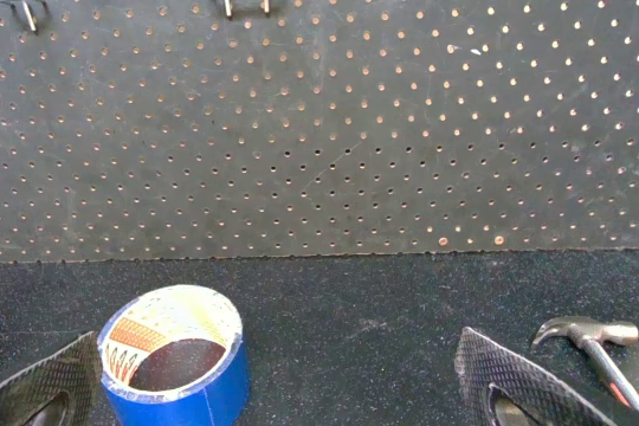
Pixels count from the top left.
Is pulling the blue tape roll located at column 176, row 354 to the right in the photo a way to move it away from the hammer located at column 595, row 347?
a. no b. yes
a. no
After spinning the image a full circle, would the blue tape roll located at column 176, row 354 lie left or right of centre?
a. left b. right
a. left
